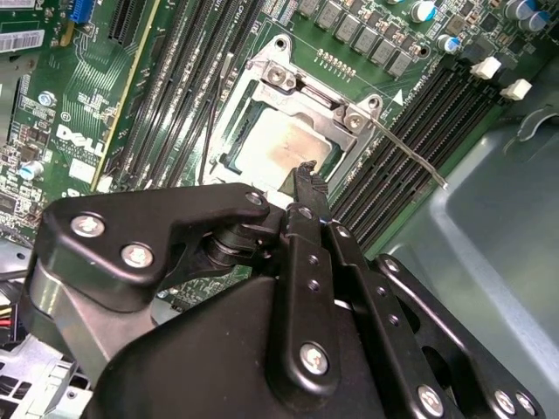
As the crow flies, the surface at x=306, y=161 to the surface at x=280, y=241 is 8.4 cm.
As the crow flies, the surface at x=386, y=180 to the surface at x=445, y=301 is 7.2 cm.
As the crow flies, the surface at x=259, y=225 to the surface at x=244, y=15 is 10.5 cm.
Relative to the camera, the surface at x=355, y=96 sits at a depth of 17.8 cm.
